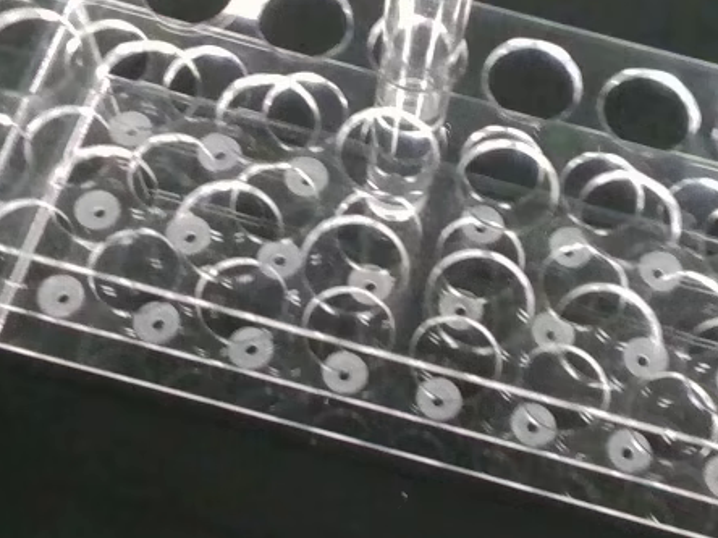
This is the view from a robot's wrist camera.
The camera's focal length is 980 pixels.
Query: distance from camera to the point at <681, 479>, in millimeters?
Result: 235 millimeters or so.
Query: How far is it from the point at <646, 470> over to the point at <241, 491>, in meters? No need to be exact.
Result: They're about 0.10 meters apart.
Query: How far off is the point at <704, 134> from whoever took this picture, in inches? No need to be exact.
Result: It's about 8 inches away.
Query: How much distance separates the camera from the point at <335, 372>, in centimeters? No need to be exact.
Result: Approximately 24 centimeters.
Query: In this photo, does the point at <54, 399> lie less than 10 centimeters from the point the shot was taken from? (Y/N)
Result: N
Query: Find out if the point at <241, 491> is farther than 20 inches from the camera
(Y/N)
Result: N
